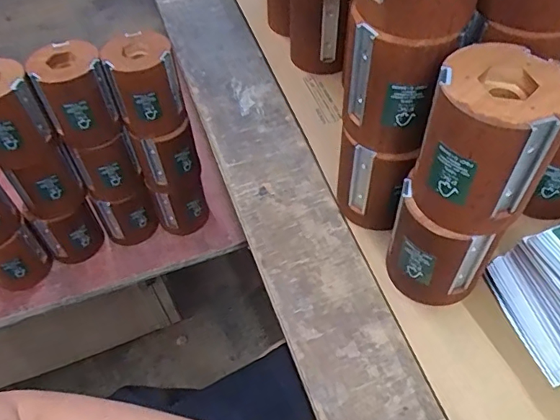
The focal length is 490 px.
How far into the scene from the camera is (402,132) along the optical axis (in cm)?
36.8

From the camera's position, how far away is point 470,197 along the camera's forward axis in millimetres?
307

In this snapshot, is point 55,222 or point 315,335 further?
point 55,222

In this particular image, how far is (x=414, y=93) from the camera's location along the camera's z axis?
33.8cm

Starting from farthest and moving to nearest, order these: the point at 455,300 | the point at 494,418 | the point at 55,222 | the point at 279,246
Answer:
the point at 55,222, the point at 279,246, the point at 455,300, the point at 494,418

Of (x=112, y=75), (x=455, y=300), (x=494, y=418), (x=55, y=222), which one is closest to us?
(x=494, y=418)

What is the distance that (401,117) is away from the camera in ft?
1.165

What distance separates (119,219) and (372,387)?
0.468 meters

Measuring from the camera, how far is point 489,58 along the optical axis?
0.297 metres

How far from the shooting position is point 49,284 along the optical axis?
719 millimetres

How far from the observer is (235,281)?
3.730 ft

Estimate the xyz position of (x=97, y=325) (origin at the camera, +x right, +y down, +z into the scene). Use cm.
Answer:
(-38.4, 24.3, 104.8)

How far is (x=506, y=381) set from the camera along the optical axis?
0.377m

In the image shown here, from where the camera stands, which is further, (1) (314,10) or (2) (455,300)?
(1) (314,10)

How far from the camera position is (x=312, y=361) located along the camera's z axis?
15.80 inches

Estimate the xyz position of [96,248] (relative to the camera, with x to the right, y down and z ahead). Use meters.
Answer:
(-0.274, 0.058, 0.740)

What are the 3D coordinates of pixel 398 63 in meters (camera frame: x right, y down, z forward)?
(0.078, -0.096, 0.321)

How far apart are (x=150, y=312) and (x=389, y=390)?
0.794 metres

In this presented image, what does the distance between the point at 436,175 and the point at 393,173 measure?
9.1 centimetres

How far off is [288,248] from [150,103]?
0.825ft

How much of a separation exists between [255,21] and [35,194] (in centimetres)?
38.2

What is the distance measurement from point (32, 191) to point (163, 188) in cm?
16.4

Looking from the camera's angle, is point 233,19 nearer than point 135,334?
Yes
